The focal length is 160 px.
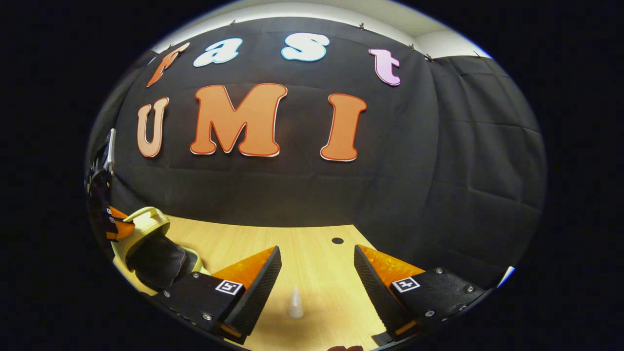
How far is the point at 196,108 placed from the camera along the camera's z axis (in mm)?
418

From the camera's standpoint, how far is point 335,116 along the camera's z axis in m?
0.567

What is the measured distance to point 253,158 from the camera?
556 mm

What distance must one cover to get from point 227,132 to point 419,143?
86.8 cm

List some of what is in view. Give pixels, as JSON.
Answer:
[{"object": "open suitcase", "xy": [146, 243]}]

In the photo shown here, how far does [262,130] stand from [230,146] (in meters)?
0.135

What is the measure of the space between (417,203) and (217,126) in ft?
3.322

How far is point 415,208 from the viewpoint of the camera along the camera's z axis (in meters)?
0.705

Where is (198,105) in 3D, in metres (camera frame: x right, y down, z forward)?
(-0.445, -0.329, 0.416)

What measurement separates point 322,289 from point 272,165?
0.527 metres

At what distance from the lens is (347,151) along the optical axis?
63.3cm

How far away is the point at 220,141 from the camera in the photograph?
1.628 ft

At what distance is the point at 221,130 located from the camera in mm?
482

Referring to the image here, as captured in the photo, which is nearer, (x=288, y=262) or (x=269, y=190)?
(x=288, y=262)

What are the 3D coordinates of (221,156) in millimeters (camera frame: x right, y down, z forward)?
(-350, -104, 521)

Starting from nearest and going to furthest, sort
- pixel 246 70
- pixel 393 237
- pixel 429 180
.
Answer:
1. pixel 246 70
2. pixel 429 180
3. pixel 393 237

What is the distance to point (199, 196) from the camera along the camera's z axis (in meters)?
0.562

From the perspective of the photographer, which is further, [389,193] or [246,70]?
[389,193]
